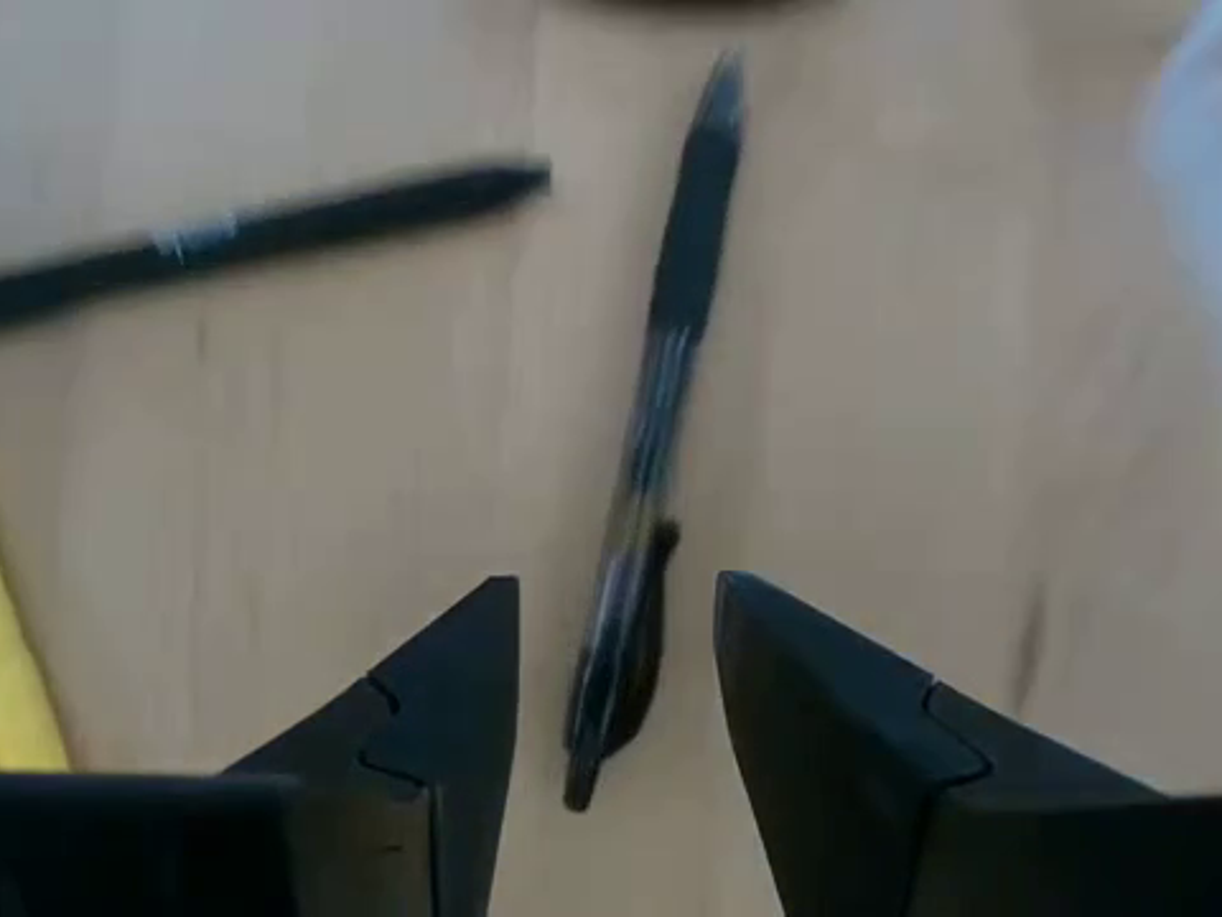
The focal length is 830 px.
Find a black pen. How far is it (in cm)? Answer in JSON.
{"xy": [614, 689], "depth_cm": 15.1}
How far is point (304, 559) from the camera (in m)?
0.167
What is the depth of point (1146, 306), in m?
0.146
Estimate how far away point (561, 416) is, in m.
0.161
